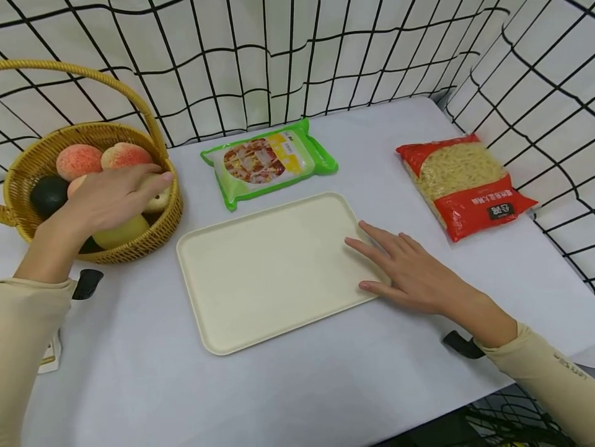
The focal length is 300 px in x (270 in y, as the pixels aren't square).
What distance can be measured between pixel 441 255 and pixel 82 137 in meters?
0.642

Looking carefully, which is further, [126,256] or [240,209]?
[240,209]

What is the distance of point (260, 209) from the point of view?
0.521 metres

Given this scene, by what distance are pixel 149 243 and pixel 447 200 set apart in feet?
1.621

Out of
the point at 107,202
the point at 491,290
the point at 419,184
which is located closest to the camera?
the point at 107,202

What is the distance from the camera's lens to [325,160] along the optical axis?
1.837 feet

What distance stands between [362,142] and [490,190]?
251 millimetres

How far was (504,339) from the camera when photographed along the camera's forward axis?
14.51 inches

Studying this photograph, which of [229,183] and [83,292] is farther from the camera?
[229,183]

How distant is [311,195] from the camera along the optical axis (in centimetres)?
53.6

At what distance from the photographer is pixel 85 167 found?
463 millimetres

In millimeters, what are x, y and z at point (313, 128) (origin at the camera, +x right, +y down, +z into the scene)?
(33, -221, 633)

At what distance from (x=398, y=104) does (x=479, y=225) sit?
1.119ft

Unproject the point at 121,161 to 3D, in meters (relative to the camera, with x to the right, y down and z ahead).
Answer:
(-0.274, -0.107, 0.462)

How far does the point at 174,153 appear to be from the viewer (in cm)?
56.0

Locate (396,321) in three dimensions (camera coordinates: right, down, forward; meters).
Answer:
(0.150, 0.164, 0.462)

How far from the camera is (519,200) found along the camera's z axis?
53.8 centimetres

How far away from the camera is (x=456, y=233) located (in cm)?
51.7

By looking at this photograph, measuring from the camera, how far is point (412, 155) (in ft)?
1.889

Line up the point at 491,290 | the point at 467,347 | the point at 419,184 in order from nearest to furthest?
the point at 467,347 < the point at 491,290 < the point at 419,184

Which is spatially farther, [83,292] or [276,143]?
[276,143]

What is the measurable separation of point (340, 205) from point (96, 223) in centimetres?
36.5

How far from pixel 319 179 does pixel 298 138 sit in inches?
3.75
